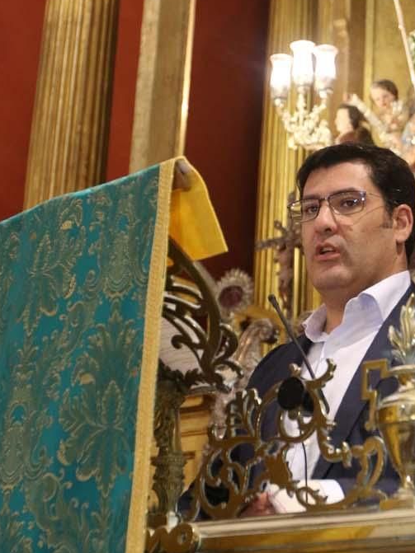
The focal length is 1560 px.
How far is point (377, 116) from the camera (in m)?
5.117
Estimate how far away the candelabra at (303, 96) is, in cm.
533.2
